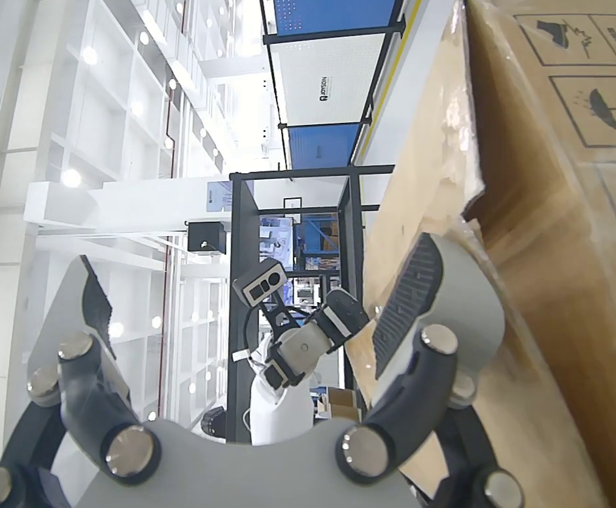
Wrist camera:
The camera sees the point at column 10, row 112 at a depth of 101.1 in.
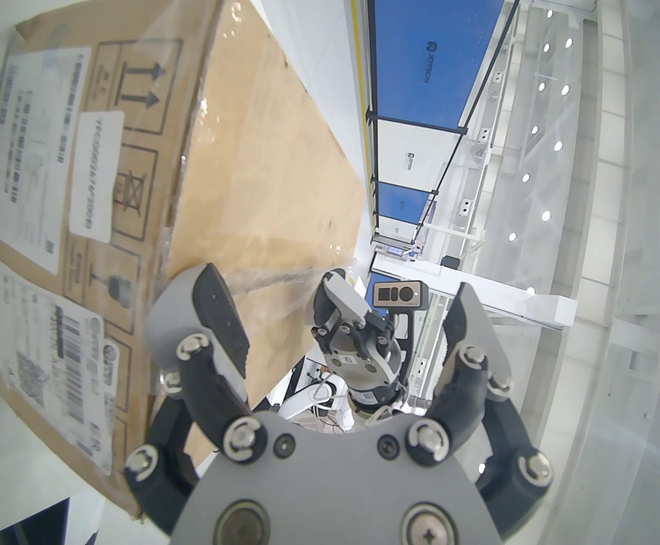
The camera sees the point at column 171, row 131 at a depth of 3.2 in.
